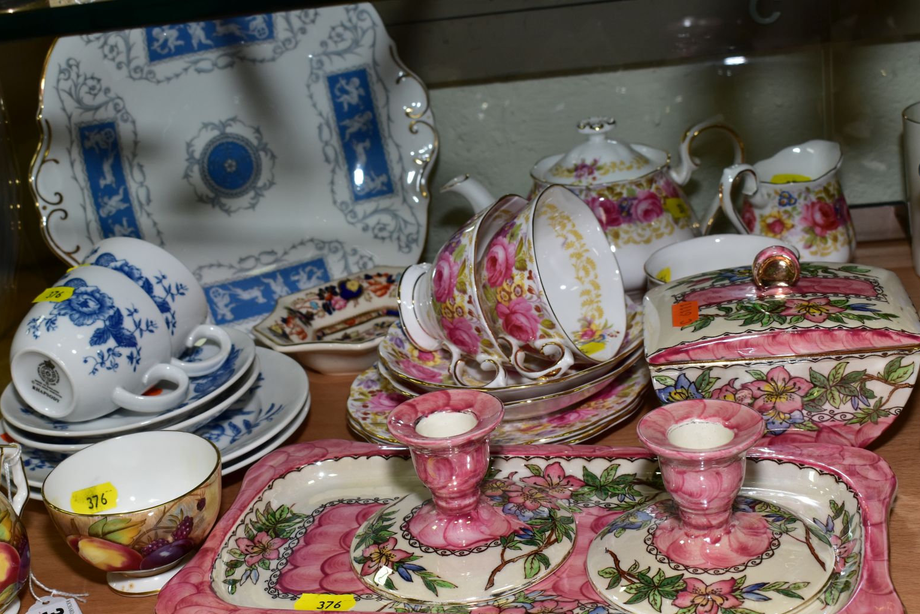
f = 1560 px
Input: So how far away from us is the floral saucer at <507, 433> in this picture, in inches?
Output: 31.1 inches
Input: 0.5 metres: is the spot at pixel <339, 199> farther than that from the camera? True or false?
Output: True
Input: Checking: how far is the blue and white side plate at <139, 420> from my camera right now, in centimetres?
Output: 80.8 centimetres
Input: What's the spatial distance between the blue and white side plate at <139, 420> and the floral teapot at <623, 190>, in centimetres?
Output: 29.6 centimetres
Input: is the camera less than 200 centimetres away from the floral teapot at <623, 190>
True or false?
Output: True
